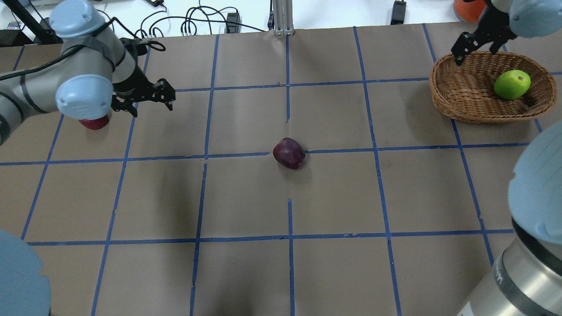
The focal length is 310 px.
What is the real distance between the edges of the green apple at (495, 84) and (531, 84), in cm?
8.1
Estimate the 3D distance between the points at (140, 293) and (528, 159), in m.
0.807
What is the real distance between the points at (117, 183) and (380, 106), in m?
0.801
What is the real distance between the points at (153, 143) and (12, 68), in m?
0.654
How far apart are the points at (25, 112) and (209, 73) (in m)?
0.595
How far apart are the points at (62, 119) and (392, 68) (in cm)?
107.4
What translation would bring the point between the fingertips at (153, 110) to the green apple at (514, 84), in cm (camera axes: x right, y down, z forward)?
97.1, -8.0, 5.0
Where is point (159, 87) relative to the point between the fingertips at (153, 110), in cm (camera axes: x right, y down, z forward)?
4.9, -3.9, -8.5
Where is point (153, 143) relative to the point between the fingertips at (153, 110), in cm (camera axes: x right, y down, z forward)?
-5.4, 7.9, 12.9
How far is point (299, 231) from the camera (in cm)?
79.3
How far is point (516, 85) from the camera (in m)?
0.842
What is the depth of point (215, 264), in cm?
76.8
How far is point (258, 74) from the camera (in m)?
1.006
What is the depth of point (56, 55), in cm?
109.7
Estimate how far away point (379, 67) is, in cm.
99.0
